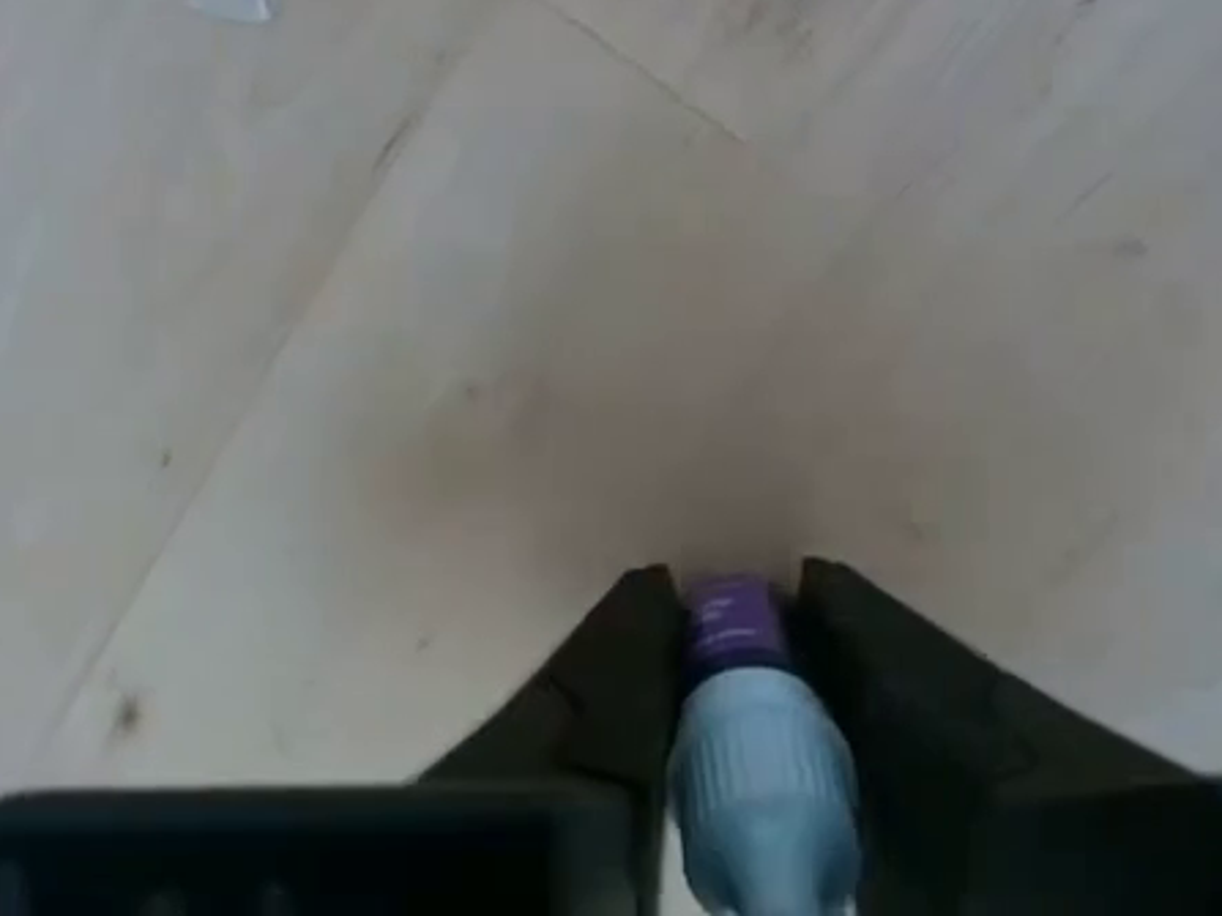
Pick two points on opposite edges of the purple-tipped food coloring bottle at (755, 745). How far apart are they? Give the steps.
Real span: about 1.5 cm
Edge pixels: (673, 745), (848, 745)
Span in pixels = 848 - 673 = 175 px
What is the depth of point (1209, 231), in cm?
9.7
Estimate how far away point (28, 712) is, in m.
0.120
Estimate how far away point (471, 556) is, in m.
0.111
